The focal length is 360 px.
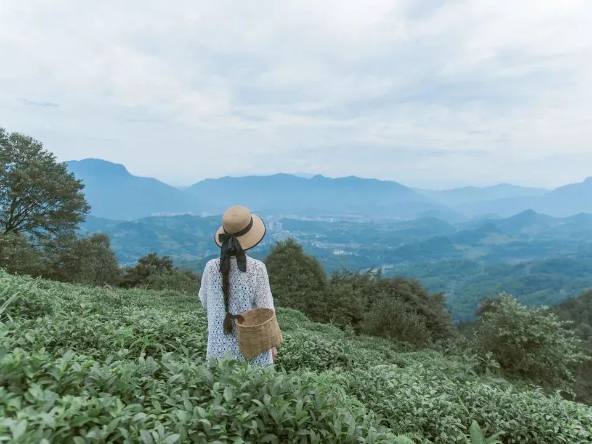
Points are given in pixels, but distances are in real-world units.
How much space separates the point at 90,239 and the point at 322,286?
670 inches

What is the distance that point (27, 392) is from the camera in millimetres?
1898

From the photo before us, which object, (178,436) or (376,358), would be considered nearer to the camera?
(178,436)

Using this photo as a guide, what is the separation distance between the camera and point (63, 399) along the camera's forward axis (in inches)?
71.0

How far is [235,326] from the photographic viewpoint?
3704 mm

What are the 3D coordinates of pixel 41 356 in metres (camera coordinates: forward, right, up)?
(2.14, -1.46, -0.78)

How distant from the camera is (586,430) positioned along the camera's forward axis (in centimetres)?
466

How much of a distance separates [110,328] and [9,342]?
1.40 m

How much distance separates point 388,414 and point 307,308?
1933cm

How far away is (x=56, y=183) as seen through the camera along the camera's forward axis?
21325mm

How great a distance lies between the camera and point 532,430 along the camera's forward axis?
4.39 meters

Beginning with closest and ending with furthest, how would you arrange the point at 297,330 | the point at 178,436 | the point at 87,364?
1. the point at 178,436
2. the point at 87,364
3. the point at 297,330

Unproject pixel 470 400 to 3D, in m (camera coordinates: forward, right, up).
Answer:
(4.99, 2.46, -2.52)

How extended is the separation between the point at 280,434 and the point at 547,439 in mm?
4098

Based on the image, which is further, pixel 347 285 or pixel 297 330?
pixel 347 285

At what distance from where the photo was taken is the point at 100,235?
29.0 m

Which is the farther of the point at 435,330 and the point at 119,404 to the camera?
the point at 435,330

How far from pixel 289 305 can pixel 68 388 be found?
2074 centimetres

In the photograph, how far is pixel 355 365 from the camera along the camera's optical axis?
618 centimetres

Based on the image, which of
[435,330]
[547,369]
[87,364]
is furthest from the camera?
[435,330]

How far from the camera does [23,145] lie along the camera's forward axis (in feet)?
70.7

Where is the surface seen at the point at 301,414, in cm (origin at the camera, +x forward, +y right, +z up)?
(221, 4, -118)

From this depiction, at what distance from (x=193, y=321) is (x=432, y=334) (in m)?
25.0
